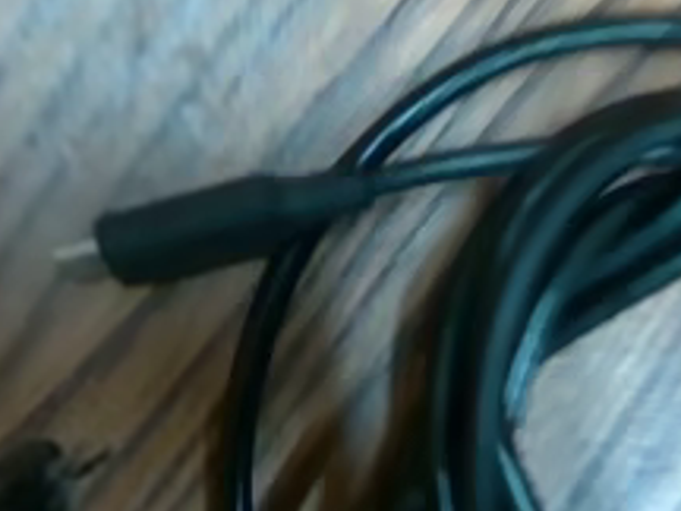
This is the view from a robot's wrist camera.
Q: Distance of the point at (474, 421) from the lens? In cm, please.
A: 13.8 centimeters
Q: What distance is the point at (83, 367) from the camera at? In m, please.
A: 0.143 meters
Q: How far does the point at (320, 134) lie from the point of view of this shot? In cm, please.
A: 14.5 centimeters
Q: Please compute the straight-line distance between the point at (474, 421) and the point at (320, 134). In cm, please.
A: 4.5 centimeters
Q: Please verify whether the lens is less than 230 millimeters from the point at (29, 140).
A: Yes
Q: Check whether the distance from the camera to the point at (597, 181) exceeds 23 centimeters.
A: No
